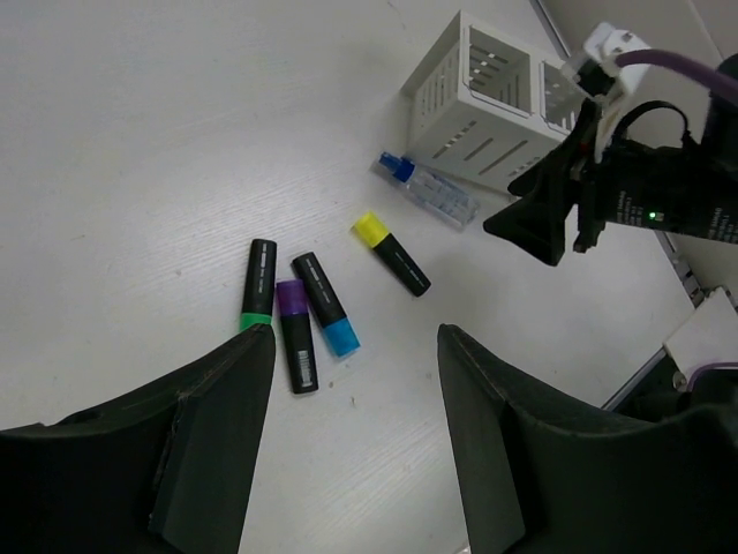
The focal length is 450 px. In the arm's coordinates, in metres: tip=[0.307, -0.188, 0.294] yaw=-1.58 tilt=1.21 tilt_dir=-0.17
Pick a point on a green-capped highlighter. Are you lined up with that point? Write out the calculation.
Green-capped highlighter: pixel (262, 256)
Where the gripper would land if lowered straight down: (241, 386)
Error right in the image ≈ 0.008 m
Error up in the image ≈ 0.115 m
Image right, in the arm's axes = (cos(yaw), sin(yaw)) = (cos(-1.58), sin(-1.58)) = (-0.009, -1.000)
Image up, in the arm's axes = (-sin(yaw), cos(yaw)) = (1.000, -0.009)
Move = error right × image right + error up × image up = 0.008 × (-0.009, -1.000) + 0.115 × (1.000, -0.009) = (0.115, -0.009) m
New position = tip + move = (0.307, -0.188) + (0.115, -0.009) = (0.422, -0.197) m
Length of the move = √(0.115² + (-0.009)²) = 0.115 m
Lined up (within 0.02 m)? 0.115 ≥ 0.02, so no
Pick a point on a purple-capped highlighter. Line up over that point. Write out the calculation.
Purple-capped highlighter: pixel (291, 291)
Where the gripper would land if lowered straight down: (241, 386)
Error right in the image ≈ 0.036 m
Error up in the image ≈ 0.085 m
Image right, in the arm's axes = (cos(yaw), sin(yaw)) = (cos(-1.58), sin(-1.58)) = (-0.009, -1.000)
Image up, in the arm's axes = (-sin(yaw), cos(yaw)) = (1.000, -0.009)
Move = error right × image right + error up × image up = 0.036 × (-0.009, -1.000) + 0.085 × (1.000, -0.009) = (0.085, -0.037) m
New position = tip + move = (0.307, -0.188) + (0.085, -0.037) = (0.392, -0.225) m
Length of the move = √(0.085² + (-0.037)²) = 0.093 m
Lined up already (within 0.02 m)? 0.093 ≥ 0.02, so no
